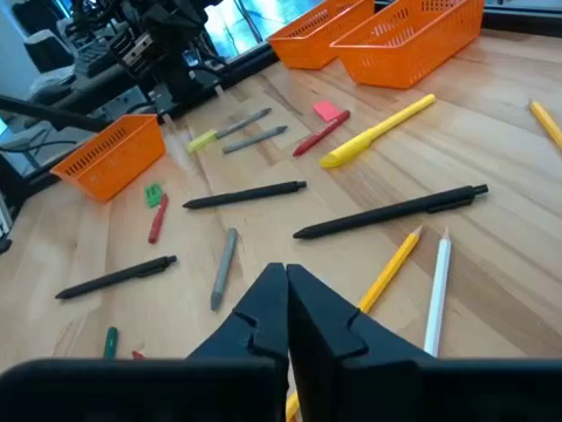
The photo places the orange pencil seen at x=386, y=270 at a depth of 25.6 cm.
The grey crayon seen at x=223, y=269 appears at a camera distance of 31.6 cm.
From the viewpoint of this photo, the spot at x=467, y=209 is 27.9 cm away.
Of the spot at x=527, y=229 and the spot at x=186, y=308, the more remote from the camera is the spot at x=186, y=308.
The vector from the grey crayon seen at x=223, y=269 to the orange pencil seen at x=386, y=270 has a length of 13.3 cm.
